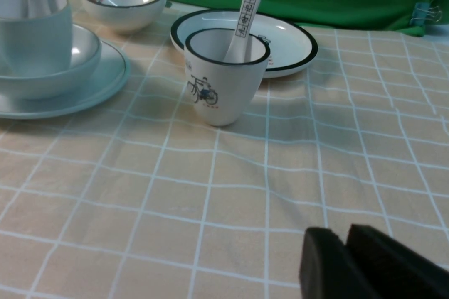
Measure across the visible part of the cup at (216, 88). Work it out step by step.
True span ≈ 9.4 cm
Edge pixels: (208, 123), (232, 30)
Span in pixels = sqrt((232 - 208)^2 + (123 - 30)^2) = 96 px
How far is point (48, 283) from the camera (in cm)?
23.9
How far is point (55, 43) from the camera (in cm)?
34.0
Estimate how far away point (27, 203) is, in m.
0.28
